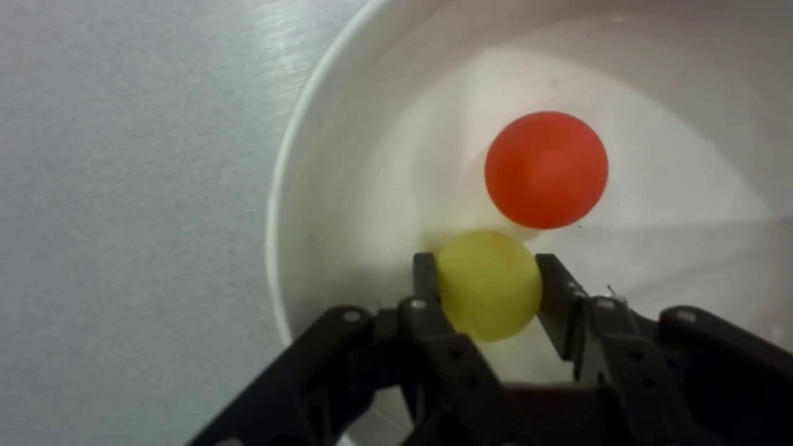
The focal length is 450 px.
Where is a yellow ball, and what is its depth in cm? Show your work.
Pixel: (488, 270)
Edge pixels: (482, 231), (498, 339)
Span in the image = sqrt((498 - 482)**2 + (339 - 231)**2) = 109 px
Real span ~ 3.9 cm
Depth = focal length * real span / span in the image = 450 * 3.9 / 109 = 16.1 cm
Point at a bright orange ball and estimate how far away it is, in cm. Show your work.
Pixel: (546, 163)
Edge pixels: (485, 170), (608, 170)
Span in the image = 608 - 485 = 123 px
Real span ~ 4.0 cm
Depth = focal length * real span / span in the image = 450 * 4.0 / 123 = 14.6 cm
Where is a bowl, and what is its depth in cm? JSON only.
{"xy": [667, 70], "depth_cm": 15.2}
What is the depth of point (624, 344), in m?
0.101
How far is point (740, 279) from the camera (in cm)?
16.5
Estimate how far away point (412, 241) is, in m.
0.180
